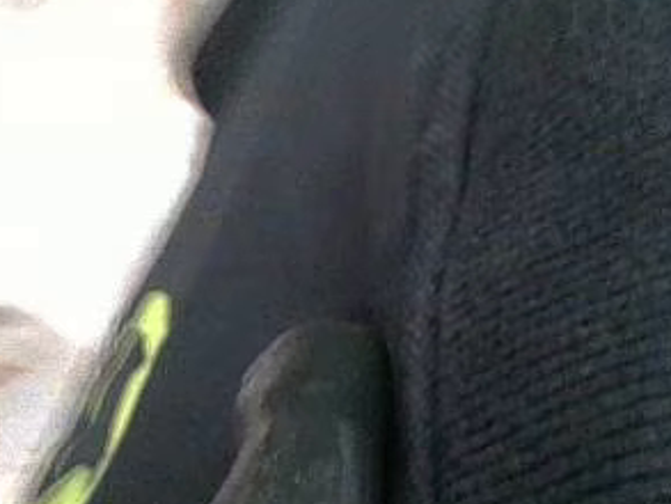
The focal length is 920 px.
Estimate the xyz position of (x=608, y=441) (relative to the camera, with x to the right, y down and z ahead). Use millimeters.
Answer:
(18, 12, 58)

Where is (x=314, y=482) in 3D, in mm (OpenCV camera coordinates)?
(-1, 16, 63)

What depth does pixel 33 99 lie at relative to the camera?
95.5 cm

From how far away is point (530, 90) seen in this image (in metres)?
0.074

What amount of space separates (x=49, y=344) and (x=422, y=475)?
31.34 inches

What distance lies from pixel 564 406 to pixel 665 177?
0.057 feet

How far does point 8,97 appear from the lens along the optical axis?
3.119ft

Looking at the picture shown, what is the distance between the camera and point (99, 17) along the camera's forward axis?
103.5 centimetres

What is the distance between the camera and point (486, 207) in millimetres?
73

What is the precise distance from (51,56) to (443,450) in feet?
3.264

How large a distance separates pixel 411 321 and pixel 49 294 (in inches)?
32.06

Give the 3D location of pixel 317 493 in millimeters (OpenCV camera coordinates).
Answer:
(-1, 17, 62)

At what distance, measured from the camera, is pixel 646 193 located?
63 mm

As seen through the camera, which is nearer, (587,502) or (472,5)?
(587,502)

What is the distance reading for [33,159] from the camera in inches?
36.15

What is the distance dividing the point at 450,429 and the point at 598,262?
0.053ft

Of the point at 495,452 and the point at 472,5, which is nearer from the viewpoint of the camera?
the point at 495,452

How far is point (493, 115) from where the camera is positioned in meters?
0.077

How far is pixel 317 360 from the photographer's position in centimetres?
7.4
